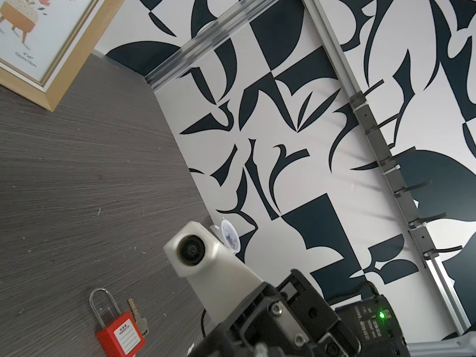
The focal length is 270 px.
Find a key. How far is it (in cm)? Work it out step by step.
Position in the image: (142, 324)
Edges: (132, 299), (146, 334)
Span in the image = sqrt((146 - 132)^2 + (334 - 299)^2) = 38 px
Physical span: about 5.0 cm
Depth = focal length * physical span / span in the image = 270 * 5.0 / 38 = 35.5 cm
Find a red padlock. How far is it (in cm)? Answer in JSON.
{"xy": [121, 339], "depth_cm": 31.1}
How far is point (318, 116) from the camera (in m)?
0.67
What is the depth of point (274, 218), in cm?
72.6
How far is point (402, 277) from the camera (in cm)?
66.3
